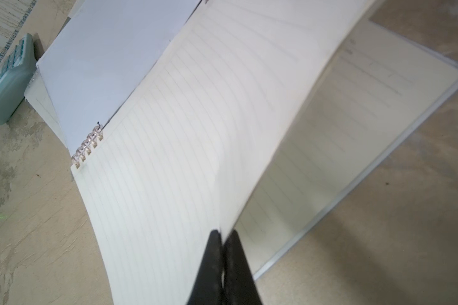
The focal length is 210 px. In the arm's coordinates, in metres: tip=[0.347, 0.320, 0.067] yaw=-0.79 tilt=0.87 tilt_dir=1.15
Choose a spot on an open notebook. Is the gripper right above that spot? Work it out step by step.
Open notebook: at (375, 109)
Going straight down, the gripper lands at: (253, 235)
Error right in the picture ≈ 0.077 m
Error up in the picture ≈ 0.068 m
Picture right, in the arm's axes = (cos(yaw), sin(yaw)) = (cos(-0.79), sin(-0.79)) = (0.704, -0.710)
Picture up, in the arm's axes = (-sin(yaw), cos(yaw)) = (0.710, 0.704)
Move = error right × picture right + error up × picture up = 0.077 × (0.704, -0.710) + 0.068 × (0.710, 0.704) = (0.102, -0.007) m
New position = tip + move = (0.347, 0.320) + (0.102, -0.007) = (0.449, 0.313) m
Distance to move = √(0.102² + (-0.007)²) = 0.102 m
Lined up (within 0.02 m)? 0.102 ≥ 0.02, so no
